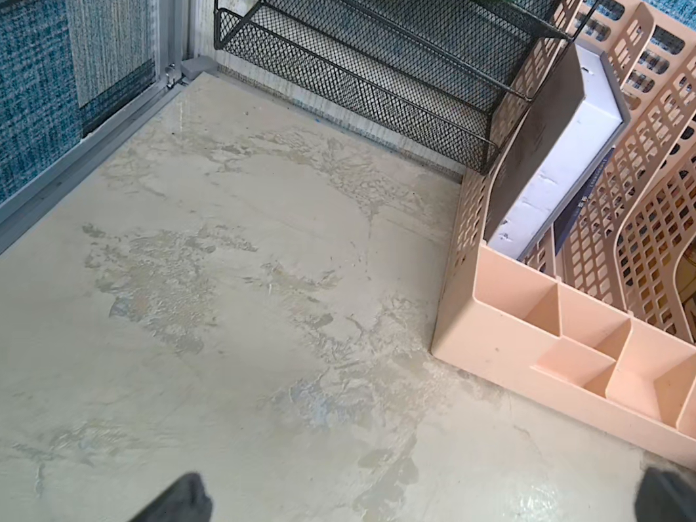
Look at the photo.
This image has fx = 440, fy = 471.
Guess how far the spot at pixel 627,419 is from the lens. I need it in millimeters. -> about 376 millimeters
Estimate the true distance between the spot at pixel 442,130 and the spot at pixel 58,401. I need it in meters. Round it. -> about 0.45 meters
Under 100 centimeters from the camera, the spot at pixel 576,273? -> yes
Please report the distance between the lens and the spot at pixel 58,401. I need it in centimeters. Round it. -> about 33 centimeters
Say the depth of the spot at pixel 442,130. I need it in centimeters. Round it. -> about 55 centimeters
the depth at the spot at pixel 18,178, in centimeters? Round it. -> about 47 centimeters
